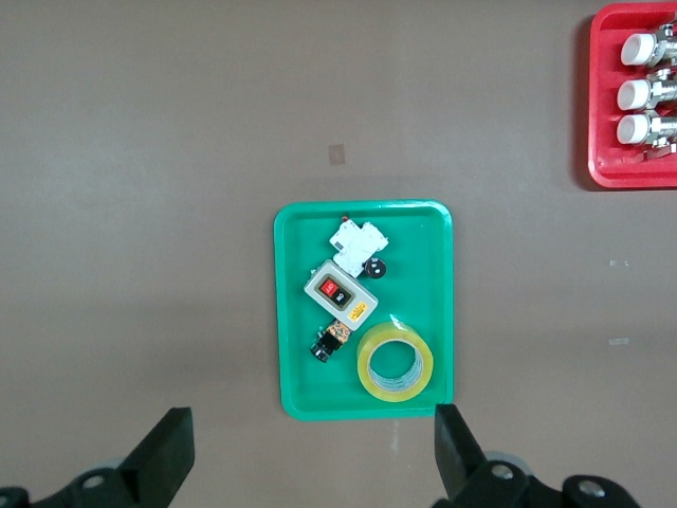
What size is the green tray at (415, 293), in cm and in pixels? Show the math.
Real size ~ 32.9 cm
Edge pixels: (362, 201), (367, 417)
Size in pixels = sqrt((367 - 362)**2 + (417 - 201)**2) = 216 px
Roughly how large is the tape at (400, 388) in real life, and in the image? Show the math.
Real size ~ 11.8 cm
Edge pixels: (395, 321), (395, 401)
Size in pixels = 401 - 321 = 80 px
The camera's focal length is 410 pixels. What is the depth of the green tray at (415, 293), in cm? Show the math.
Depth = focal length * real size / size in pixels = 410 * 32.9 / 216 = 62.4 cm
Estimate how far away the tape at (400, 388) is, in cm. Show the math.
Depth = focal length * real size / size in pixels = 410 * 11.8 / 80 = 60.5 cm
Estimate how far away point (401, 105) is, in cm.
61.5
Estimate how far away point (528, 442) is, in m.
0.664
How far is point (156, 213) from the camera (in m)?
0.621
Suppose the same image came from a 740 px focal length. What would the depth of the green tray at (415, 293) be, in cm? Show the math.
Depth = focal length * real size / size in pixels = 740 * 32.9 / 216 = 112.7 cm
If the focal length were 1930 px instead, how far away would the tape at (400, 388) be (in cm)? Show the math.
Depth = focal length * real size / size in pixels = 1930 * 11.8 / 80 = 284.7 cm
